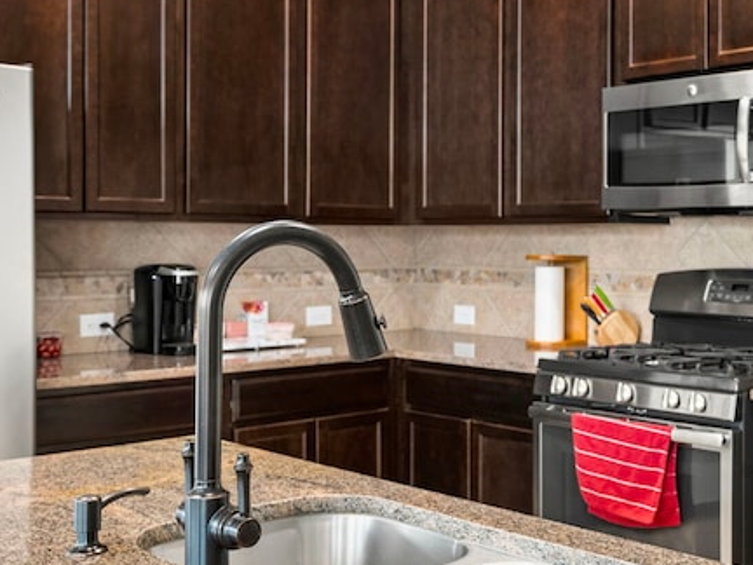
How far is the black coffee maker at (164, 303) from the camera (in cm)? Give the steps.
Opposite edges: (163, 263), (163, 355)
Physical size ~ 31.7 cm
Apparent size = 355 - 263 = 92 px
Focal length ~ 1130 px
Distance = focal length * physical size / apparent size = 1130 * 31.7 / 92 = 389.4 cm
